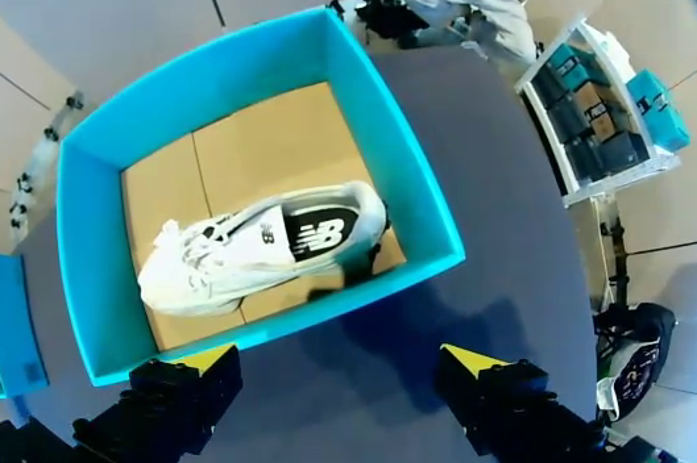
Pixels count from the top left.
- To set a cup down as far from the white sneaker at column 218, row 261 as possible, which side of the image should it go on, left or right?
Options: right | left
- right
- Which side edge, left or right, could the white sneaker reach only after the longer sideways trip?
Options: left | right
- right
